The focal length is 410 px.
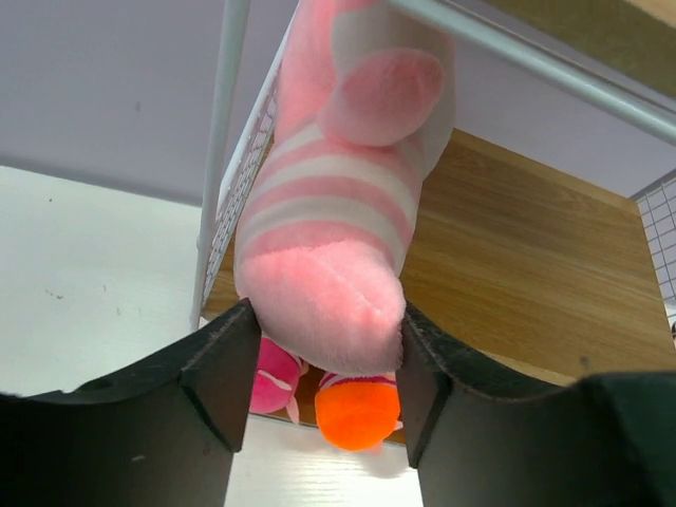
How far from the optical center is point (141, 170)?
43.4 cm

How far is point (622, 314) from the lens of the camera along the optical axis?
0.878 feet

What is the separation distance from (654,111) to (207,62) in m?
0.32

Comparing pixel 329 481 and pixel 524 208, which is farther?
pixel 329 481

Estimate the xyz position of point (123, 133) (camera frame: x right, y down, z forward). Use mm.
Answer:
(-207, -119, 389)

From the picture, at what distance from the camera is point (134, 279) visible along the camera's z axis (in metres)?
0.42

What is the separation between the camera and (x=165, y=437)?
0.231 feet

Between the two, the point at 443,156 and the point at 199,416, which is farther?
the point at 443,156

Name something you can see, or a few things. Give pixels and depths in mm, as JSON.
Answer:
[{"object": "pink striped-leg toy", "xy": [336, 222], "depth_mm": 125}]

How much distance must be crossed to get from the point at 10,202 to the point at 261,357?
1.046 ft

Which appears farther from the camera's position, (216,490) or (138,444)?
(216,490)

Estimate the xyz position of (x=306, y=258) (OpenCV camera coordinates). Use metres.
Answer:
(-0.010, 0.000, 0.120)

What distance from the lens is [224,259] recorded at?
0.20 meters

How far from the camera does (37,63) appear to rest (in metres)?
0.33

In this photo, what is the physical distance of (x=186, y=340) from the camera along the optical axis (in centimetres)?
10.1

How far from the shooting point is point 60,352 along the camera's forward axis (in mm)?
371

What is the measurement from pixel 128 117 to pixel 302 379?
0.30 m

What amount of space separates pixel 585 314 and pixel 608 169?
0.14 m
